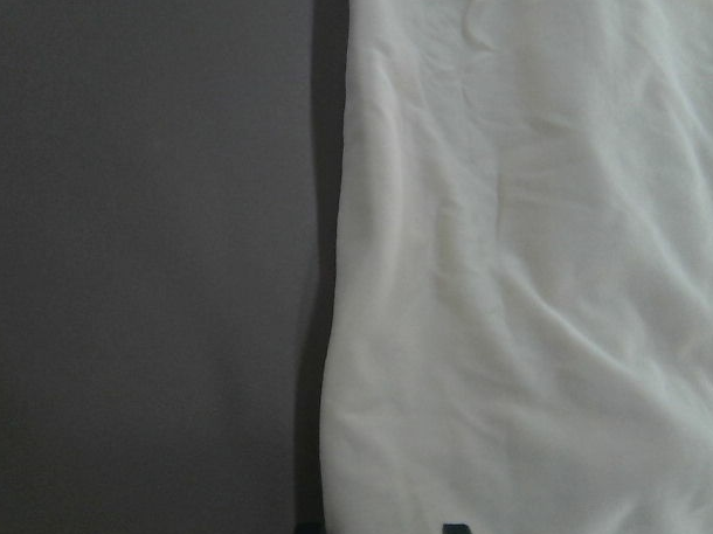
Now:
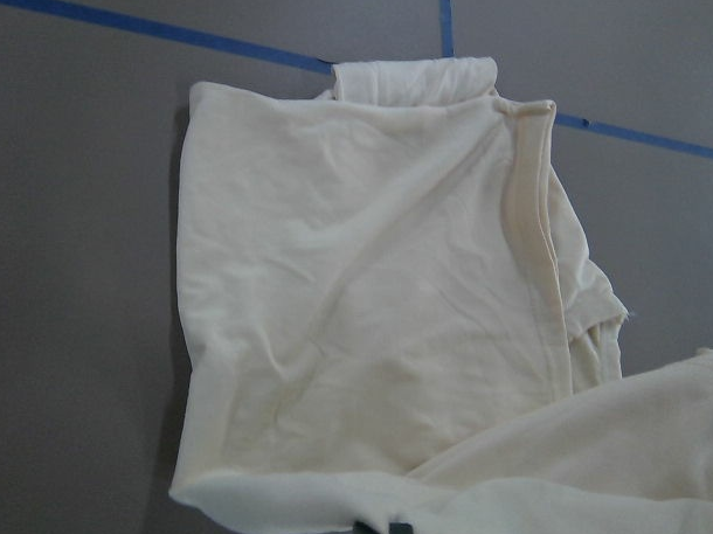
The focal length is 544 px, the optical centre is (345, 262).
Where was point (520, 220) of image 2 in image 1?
out of view
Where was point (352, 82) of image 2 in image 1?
out of view
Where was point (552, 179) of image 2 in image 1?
out of view
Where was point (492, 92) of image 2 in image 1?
out of view
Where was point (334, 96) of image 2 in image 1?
out of view
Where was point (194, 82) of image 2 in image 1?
out of view
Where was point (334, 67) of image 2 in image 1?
out of view
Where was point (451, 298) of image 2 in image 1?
out of view
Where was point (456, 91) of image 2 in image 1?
out of view
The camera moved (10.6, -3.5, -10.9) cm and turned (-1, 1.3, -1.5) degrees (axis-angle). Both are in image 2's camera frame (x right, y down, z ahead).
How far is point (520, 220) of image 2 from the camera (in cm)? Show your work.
In image 1: out of view, so can't triangulate
Depth by eye ≈ 38.5 cm
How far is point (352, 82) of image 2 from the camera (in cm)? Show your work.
In image 1: out of view, so can't triangulate
Depth by eye ≈ 34.1 cm
